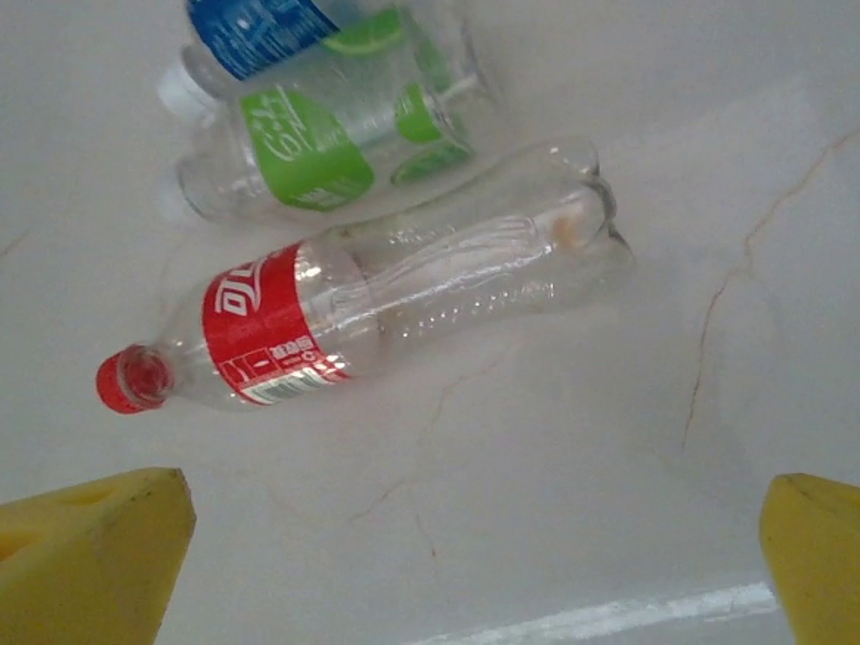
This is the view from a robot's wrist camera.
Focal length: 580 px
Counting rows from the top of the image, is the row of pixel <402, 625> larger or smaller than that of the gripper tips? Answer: Larger
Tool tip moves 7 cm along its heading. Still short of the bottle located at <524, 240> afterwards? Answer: Yes
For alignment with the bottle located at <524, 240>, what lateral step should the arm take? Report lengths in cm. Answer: Right: 1.7 cm
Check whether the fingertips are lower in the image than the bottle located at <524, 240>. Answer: Yes
